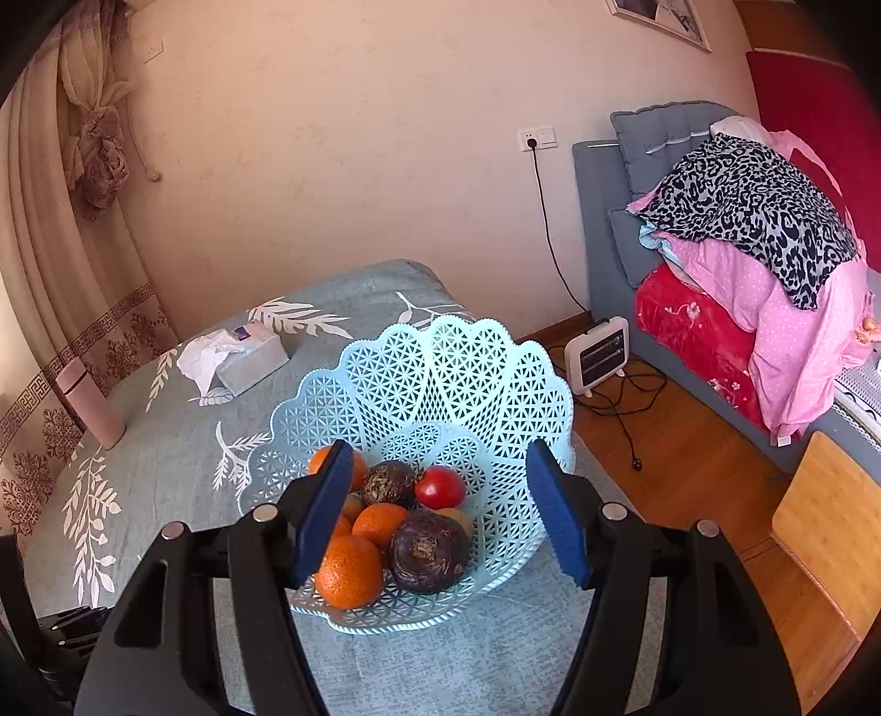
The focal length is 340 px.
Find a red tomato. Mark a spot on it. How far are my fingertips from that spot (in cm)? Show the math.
Where the fingertips would meet: at (439, 454), depth ≈ 12.9 cm
Red tomato: at (441, 488), depth ≈ 18.2 cm
Forward = object depth - fingertip depth = 18.2 - 12.9 = 5.3 cm
Right of the fingertips ≈ 0.2 cm
Down from the fingertips ≈ 3.5 cm
Distance = √(forward² + right² + down²) = √(5.3² + 0.2² + 3.5²) = 6.4 cm
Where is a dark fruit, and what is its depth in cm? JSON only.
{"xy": [429, 545], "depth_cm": 14.1}
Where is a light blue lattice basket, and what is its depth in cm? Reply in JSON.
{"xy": [454, 394], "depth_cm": 25.5}
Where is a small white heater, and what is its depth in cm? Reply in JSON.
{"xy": [598, 354], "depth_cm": 117.3}
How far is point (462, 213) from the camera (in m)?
1.167
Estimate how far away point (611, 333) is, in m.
1.158
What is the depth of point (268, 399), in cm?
35.7
